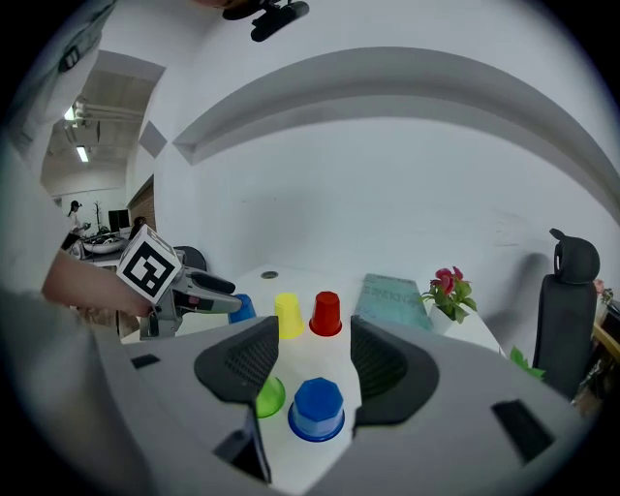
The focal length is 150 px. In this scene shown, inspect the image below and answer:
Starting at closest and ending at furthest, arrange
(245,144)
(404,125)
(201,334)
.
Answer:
(201,334) → (404,125) → (245,144)

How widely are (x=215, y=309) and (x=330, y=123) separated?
0.612 meters

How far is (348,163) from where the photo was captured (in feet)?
1.436

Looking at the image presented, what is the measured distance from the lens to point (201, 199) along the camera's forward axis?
30.45 inches

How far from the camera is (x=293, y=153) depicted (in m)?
0.499

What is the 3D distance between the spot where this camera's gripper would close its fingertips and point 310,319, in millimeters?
245

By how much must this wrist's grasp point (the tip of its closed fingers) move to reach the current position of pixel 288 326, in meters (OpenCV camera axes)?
(-0.045, 0.105, 0.160)

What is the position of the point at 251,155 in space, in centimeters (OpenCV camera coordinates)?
(-28.3, -41.1, 56.8)

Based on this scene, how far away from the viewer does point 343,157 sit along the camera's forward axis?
438 mm

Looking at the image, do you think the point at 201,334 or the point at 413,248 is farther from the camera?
the point at 413,248

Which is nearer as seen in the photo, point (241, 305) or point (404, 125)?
point (241, 305)

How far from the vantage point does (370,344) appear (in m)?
0.079

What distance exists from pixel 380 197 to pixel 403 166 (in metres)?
0.123

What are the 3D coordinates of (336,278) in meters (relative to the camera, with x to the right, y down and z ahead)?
(0.082, 0.116, 0.531)

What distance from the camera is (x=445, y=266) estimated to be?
39.0cm

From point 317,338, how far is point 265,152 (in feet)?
2.214

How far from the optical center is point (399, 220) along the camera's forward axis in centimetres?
42.1

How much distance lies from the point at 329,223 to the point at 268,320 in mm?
442

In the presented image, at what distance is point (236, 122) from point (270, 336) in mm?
909

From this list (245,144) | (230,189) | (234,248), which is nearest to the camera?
(245,144)

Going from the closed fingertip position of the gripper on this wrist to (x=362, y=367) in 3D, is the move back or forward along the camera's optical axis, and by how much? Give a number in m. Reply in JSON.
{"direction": "back", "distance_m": 0.022}

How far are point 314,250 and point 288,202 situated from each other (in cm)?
21.1

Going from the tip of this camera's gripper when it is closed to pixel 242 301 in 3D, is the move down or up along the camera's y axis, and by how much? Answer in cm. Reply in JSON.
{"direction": "down", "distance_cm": 5.2}

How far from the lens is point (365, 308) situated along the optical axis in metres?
0.314

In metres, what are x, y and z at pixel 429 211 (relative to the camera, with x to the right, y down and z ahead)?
(0.354, -0.109, 0.378)

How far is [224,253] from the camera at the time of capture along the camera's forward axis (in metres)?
0.784
